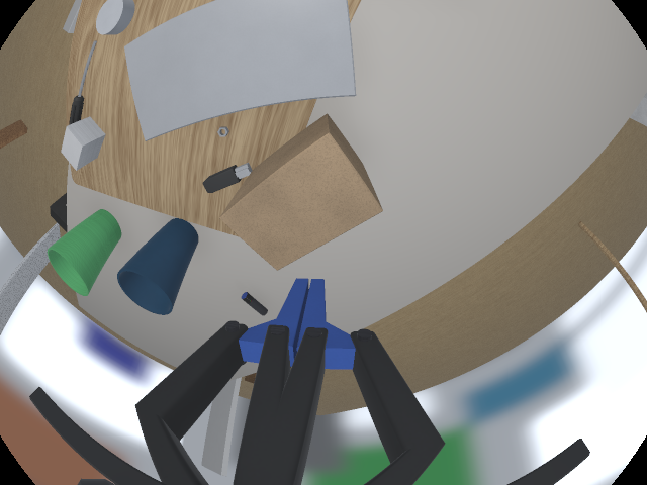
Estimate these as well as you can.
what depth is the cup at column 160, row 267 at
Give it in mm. 196
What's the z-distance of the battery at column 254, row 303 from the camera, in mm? 347
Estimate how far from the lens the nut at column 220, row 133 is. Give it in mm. 198
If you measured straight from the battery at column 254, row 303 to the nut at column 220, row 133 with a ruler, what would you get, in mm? 251
